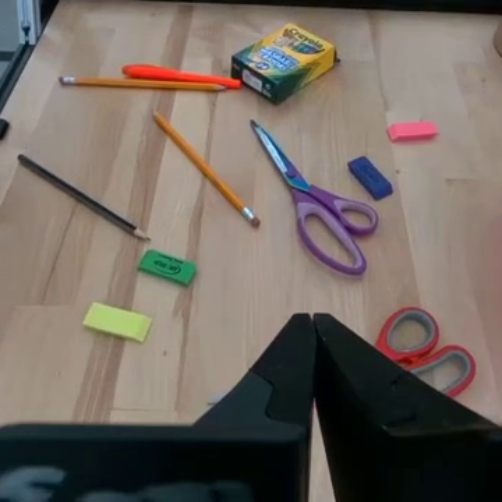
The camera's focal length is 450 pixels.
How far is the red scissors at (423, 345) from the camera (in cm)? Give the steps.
Actual size ≈ 7.1 cm
Opposite edges: (388, 321), (471, 379)
Apparent size = √((471 - 388)² + (379 - 321)²) = 101 px
Depth = focal length × actual size / apparent size = 450 × 7.1 / 101 = 31.6 cm
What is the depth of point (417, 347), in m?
0.339
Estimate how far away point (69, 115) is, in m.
0.482
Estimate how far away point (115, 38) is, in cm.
56.2
